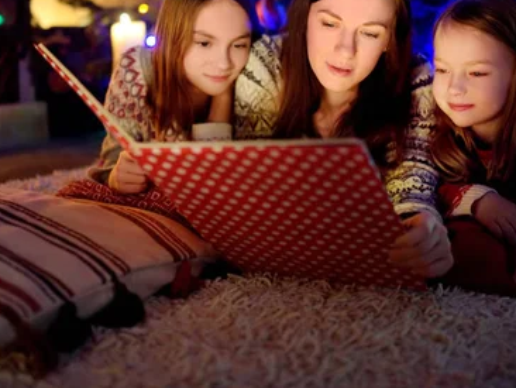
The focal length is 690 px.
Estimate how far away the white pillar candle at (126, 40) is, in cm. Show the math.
Edges: (125, 12), (114, 69)
Real span ≈ 20.6 cm
Span in pixels = √((125 - 114)² + (69 - 12)²) = 58 px
Distance = focal length × real span / span in pixels = 690 × 20.6 / 58 = 245.1 cm
